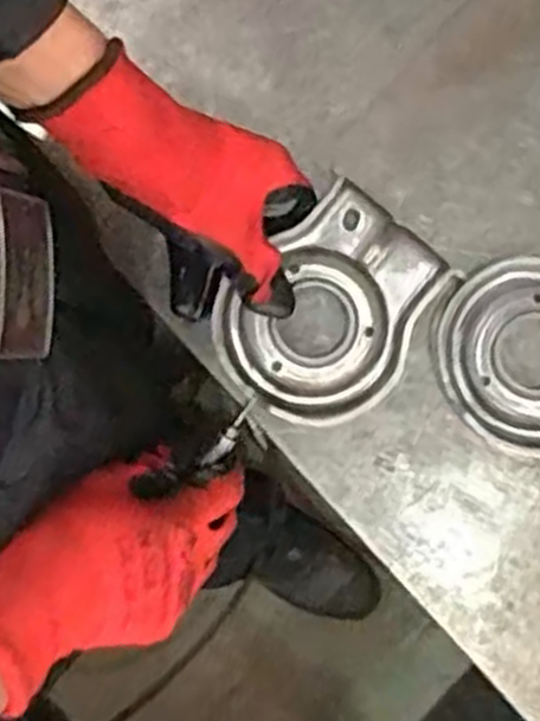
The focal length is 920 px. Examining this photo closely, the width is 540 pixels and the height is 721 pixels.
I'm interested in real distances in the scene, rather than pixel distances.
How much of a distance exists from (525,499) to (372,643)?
0.80 metres

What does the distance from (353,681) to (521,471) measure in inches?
32.00

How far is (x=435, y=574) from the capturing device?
1.626ft

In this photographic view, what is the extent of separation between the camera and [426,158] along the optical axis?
0.51 metres

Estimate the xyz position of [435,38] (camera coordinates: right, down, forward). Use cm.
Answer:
(9.8, -19.0, 52.2)

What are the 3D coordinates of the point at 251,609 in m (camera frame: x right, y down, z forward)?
(-0.023, 0.323, 1.239)

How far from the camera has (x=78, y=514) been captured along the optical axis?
44.4 centimetres

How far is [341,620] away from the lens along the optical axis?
1235 mm

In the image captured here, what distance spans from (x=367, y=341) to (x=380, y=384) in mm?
27

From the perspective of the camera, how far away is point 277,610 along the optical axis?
48.76 inches

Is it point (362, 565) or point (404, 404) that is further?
point (362, 565)

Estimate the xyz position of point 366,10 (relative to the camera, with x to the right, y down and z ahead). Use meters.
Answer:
(0.057, -0.208, 0.524)

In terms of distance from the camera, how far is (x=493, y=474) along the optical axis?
499 millimetres

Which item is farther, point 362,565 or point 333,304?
point 362,565

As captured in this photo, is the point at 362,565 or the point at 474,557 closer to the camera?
the point at 474,557

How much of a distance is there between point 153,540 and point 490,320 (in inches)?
8.20

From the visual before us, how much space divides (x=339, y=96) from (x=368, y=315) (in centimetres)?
13.2

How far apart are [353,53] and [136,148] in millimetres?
189

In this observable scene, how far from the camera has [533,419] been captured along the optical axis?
485 mm

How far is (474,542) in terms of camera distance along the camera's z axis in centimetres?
49.7

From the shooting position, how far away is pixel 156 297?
516 millimetres
